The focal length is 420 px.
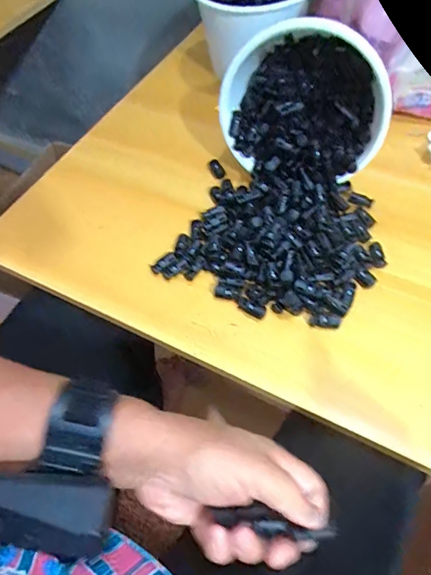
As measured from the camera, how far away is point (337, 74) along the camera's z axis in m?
0.450

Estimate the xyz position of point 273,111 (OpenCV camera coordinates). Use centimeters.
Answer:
(6.3, -19.2, 45.4)

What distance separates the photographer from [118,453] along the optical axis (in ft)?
0.802

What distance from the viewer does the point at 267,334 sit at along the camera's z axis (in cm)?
39.3

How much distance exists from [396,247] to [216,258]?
190mm

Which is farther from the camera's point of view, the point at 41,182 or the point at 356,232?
the point at 41,182

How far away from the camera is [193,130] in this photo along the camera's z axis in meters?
0.615

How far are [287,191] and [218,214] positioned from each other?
0.079 metres

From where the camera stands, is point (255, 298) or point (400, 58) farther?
point (400, 58)

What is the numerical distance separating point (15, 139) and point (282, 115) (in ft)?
4.039

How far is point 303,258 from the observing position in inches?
16.23

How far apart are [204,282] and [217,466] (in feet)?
0.696

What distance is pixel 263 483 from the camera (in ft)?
0.820

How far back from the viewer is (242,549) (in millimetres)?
259

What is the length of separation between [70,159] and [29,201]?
8.0 cm

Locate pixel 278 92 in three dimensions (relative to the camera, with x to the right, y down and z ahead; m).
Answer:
(0.068, -0.209, 0.446)

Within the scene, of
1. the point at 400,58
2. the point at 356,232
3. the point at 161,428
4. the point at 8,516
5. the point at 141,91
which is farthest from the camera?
the point at 141,91

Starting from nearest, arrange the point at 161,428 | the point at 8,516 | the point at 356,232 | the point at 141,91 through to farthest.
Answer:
the point at 8,516 < the point at 161,428 < the point at 356,232 < the point at 141,91

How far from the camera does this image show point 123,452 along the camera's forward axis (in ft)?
0.801

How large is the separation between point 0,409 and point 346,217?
37.0 cm

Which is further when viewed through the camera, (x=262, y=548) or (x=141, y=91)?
(x=141, y=91)

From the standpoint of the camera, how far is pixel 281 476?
0.262 m

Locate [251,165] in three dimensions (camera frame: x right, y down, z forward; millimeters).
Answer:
(42, -144, 491)
